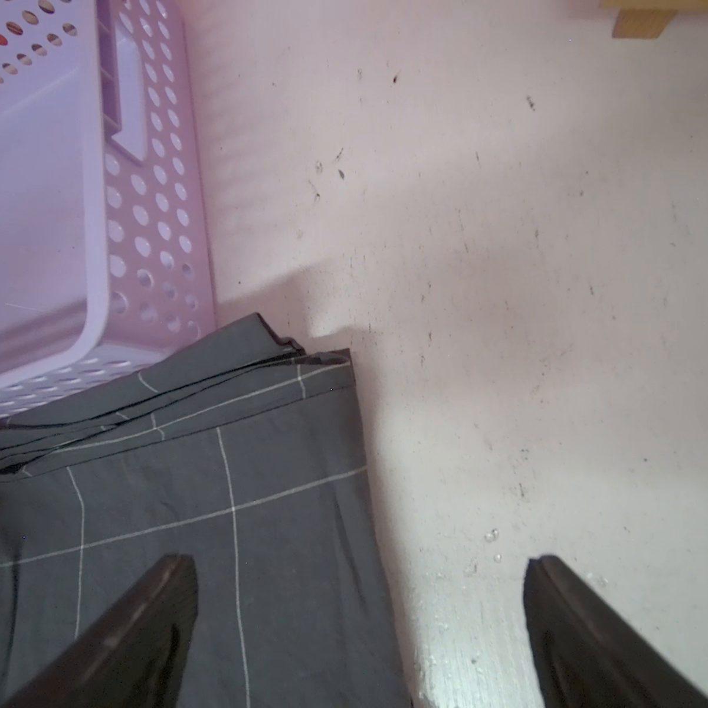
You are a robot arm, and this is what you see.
Tell me how far the end effector's fingertips are from the basket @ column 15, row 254. (in inches) Digits only.
13.1

